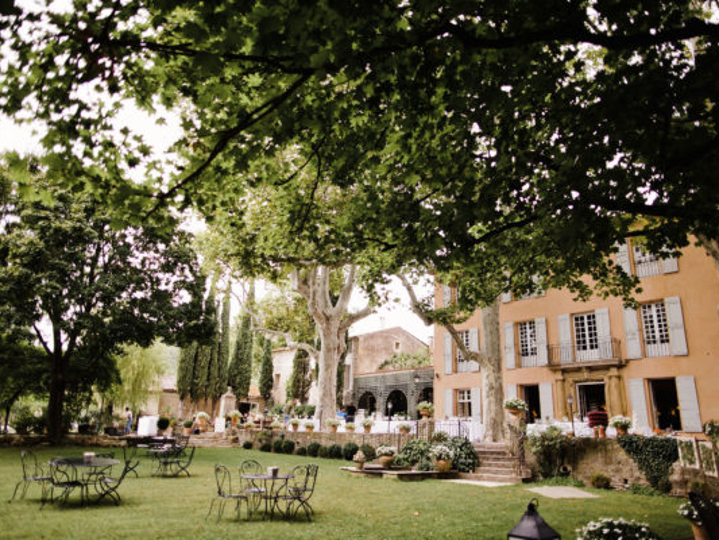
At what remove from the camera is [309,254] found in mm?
9543

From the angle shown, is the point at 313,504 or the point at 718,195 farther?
the point at 313,504

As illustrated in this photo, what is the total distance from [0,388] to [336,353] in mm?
15819

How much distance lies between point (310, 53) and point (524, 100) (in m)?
2.62

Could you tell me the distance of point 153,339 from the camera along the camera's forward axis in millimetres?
18944

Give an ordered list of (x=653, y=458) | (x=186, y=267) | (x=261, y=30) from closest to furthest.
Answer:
(x=261, y=30) → (x=653, y=458) → (x=186, y=267)

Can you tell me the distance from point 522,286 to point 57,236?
16224mm

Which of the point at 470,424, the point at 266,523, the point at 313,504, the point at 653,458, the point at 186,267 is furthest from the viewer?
the point at 186,267

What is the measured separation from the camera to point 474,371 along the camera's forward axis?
75.6 ft

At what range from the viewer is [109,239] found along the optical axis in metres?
18.9

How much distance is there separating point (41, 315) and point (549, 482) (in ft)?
59.0

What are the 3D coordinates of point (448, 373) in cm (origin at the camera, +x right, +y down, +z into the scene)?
(460, 532, 2426)

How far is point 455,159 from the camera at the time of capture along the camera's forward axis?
5671 millimetres

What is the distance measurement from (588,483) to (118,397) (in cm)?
2579

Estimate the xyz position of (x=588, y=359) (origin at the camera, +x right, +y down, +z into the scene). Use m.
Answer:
(9.36, 3.66, 19.02)

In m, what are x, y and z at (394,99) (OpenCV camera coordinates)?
(0.40, -1.96, 5.42)

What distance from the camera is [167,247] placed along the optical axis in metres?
19.3

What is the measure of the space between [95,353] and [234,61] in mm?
19164

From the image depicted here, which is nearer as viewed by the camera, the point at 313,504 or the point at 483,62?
the point at 483,62

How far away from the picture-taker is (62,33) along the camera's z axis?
3413 millimetres

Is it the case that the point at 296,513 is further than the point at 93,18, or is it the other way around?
the point at 296,513

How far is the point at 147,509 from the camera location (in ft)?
27.9

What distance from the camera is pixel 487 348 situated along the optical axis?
15.7 metres
